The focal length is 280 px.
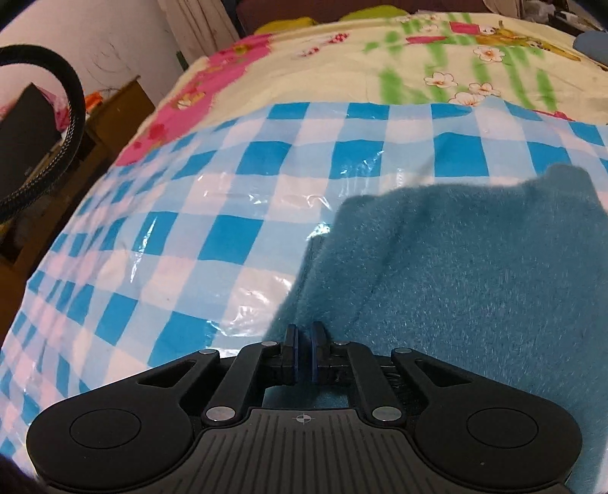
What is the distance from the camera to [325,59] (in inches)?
17.53

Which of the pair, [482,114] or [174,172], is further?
[174,172]

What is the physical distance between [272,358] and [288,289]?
13.1 centimetres

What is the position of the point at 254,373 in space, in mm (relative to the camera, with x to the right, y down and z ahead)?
(-14, 30, 74)

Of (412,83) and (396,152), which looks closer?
(396,152)

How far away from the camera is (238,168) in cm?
30.7

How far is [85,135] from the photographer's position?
31.99 inches

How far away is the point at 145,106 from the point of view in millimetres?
1002

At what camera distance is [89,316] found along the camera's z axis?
270 mm

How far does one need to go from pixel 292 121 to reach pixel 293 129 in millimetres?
21

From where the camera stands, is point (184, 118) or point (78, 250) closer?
point (78, 250)

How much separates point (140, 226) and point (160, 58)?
1970 mm

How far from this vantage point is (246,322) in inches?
8.33

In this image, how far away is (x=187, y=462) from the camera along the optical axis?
0.042 m

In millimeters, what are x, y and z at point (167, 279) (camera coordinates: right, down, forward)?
(-134, 15, 255)

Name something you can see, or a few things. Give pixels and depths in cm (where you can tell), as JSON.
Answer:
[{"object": "cream bedspread", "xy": [436, 61], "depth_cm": 32.0}, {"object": "garment", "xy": [474, 288]}, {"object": "sheet", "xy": [227, 236], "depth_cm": 26.4}]

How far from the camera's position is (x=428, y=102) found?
11.82 inches

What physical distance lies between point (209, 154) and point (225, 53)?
2.785 feet
